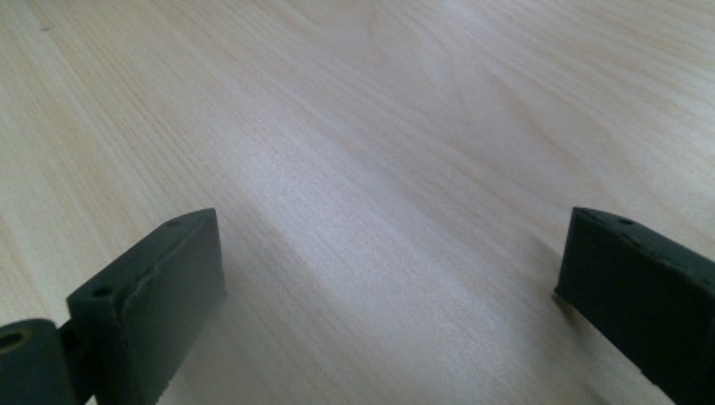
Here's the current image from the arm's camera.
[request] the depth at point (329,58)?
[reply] 138 mm
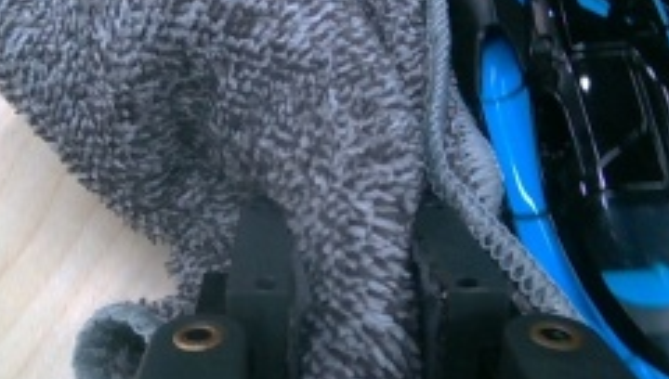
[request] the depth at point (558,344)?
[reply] 68 mm
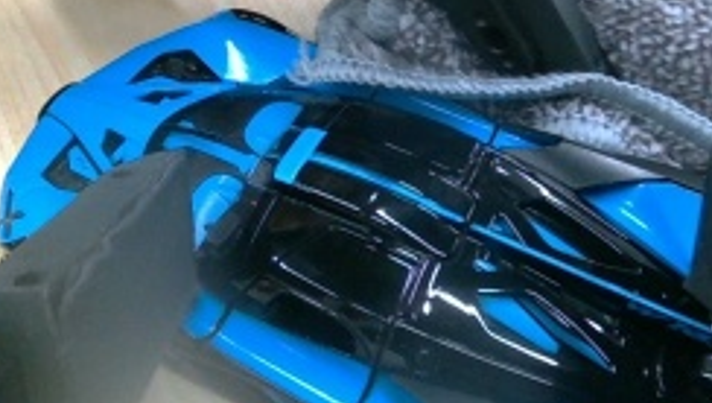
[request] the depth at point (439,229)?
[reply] 86 mm
